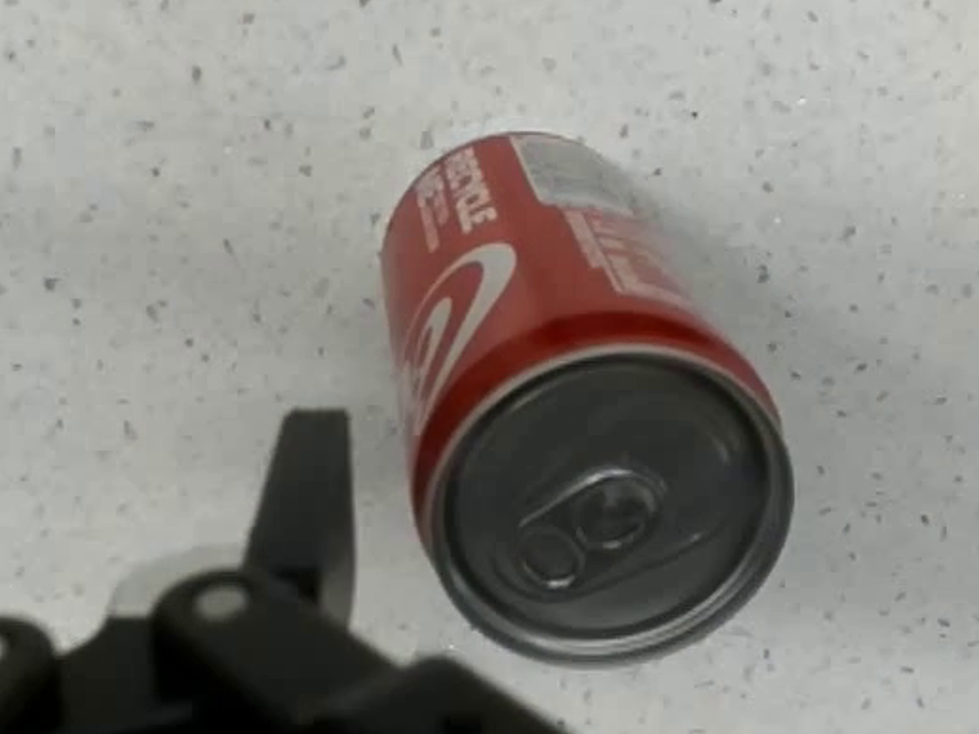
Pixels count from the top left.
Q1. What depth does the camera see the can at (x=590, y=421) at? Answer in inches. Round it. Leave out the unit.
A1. 8

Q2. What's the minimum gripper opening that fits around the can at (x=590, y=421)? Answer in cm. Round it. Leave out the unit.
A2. 5

